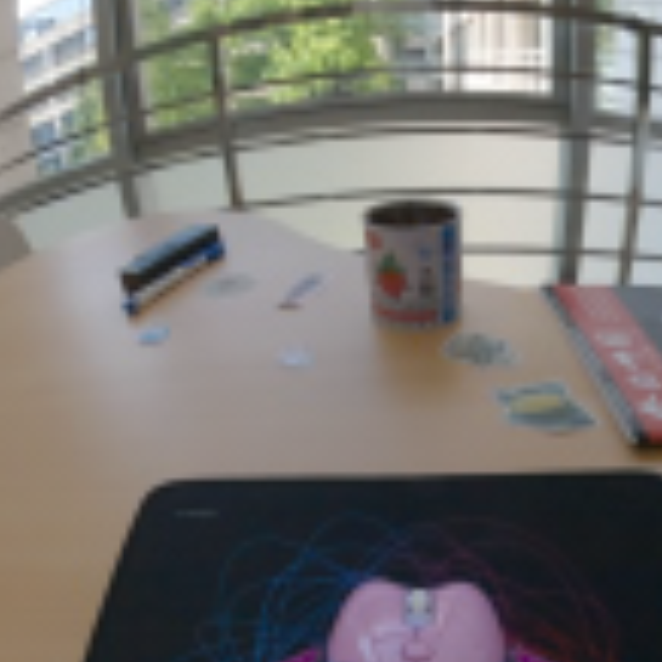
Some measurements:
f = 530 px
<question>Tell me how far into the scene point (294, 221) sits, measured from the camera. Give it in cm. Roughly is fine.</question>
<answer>179 centimetres</answer>
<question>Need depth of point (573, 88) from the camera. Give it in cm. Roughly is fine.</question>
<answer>144 centimetres</answer>
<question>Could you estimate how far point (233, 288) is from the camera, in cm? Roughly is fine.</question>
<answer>52 centimetres</answer>
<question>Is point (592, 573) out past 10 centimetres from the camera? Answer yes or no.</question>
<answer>yes</answer>
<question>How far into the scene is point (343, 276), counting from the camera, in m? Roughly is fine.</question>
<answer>0.51 metres</answer>
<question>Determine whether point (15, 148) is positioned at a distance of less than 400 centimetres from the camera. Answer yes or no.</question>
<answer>yes</answer>
